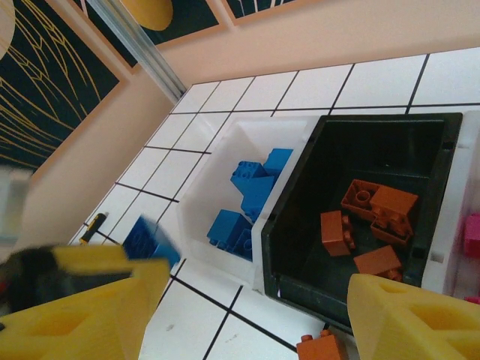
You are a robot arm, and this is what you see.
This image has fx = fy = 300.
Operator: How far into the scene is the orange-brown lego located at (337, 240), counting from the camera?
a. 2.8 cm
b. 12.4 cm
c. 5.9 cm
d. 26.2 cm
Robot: d. 26.2 cm
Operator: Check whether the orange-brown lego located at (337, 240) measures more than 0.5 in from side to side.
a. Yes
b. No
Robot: a. Yes
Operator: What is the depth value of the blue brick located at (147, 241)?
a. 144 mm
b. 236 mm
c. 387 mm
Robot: b. 236 mm
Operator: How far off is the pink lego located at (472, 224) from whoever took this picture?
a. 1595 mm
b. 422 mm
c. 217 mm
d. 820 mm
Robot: c. 217 mm
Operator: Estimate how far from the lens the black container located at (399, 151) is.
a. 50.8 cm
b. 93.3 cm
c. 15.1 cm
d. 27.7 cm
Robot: d. 27.7 cm
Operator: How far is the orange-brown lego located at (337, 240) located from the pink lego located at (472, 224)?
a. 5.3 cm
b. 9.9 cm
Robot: b. 9.9 cm
